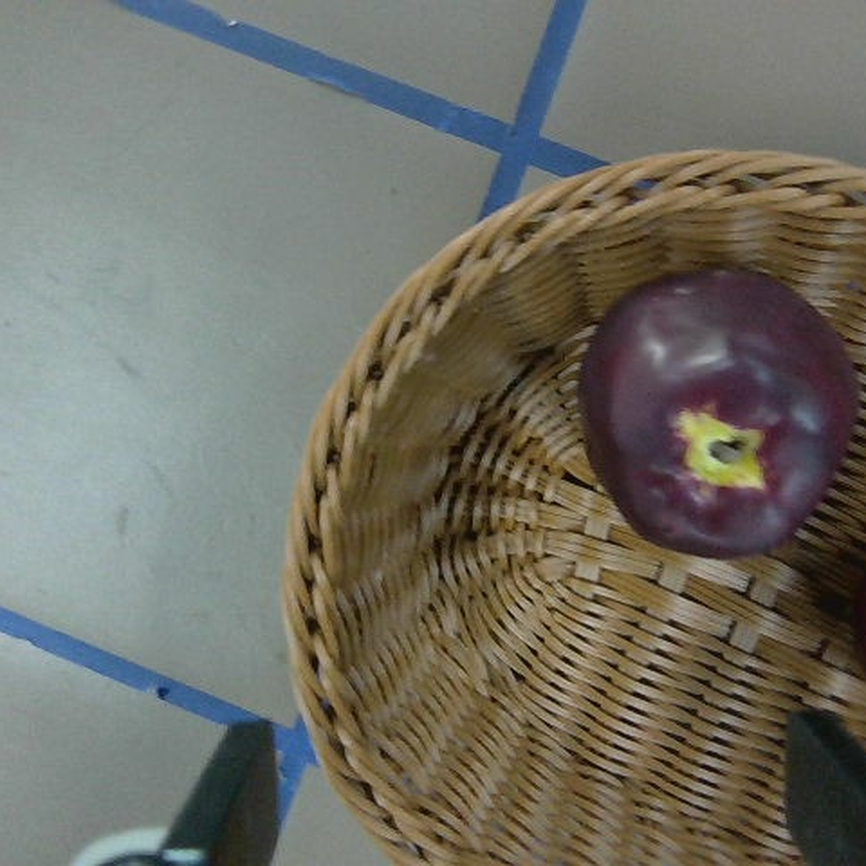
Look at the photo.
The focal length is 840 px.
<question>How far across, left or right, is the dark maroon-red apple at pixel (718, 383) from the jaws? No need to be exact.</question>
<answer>Something like 5 centimetres right.</answer>
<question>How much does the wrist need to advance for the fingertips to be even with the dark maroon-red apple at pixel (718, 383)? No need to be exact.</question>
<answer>5 centimetres along the approach axis.</answer>
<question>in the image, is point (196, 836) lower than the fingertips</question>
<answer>Yes.</answer>
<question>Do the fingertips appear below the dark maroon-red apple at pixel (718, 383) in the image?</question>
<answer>Yes.</answer>
